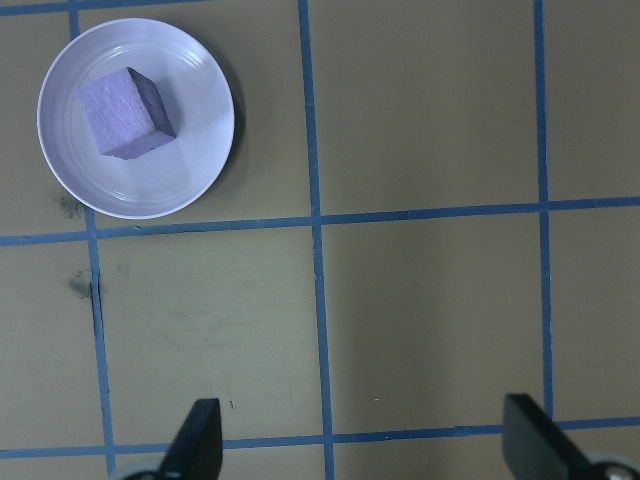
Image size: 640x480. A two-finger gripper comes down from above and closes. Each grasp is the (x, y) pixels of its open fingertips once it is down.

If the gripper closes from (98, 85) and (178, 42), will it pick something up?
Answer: No

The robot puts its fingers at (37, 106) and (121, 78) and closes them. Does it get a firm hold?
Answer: No

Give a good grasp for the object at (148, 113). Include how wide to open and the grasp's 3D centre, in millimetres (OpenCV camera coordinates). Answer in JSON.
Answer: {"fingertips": [[89, 138], [169, 96]], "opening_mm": 90, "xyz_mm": [-193, -118, 455]}

